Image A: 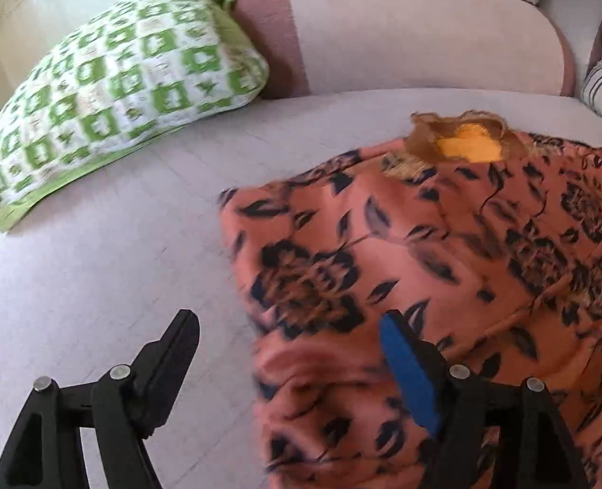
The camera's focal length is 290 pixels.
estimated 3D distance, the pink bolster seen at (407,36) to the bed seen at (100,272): 55.9cm.
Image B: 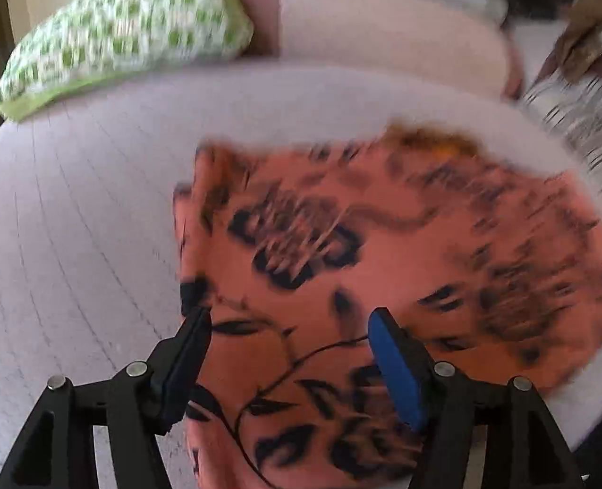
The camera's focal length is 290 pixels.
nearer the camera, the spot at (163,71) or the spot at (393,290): The spot at (393,290).
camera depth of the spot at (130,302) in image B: 18.5cm.
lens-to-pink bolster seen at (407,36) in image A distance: 37.0cm.
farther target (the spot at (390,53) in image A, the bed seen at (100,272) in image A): The spot at (390,53) in image A.
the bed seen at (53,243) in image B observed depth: 20.5cm.
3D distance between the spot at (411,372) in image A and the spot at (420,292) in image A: 9.1cm.
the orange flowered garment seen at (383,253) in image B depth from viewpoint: 18.3cm.
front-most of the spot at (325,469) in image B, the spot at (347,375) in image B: The spot at (325,469) in image B.
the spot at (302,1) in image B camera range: 46.8cm.
